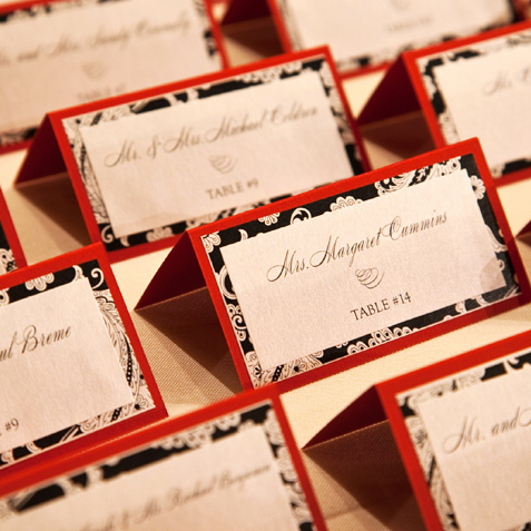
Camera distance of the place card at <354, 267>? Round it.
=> roughly 0.27 metres
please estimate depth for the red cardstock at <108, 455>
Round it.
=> roughly 0.23 metres
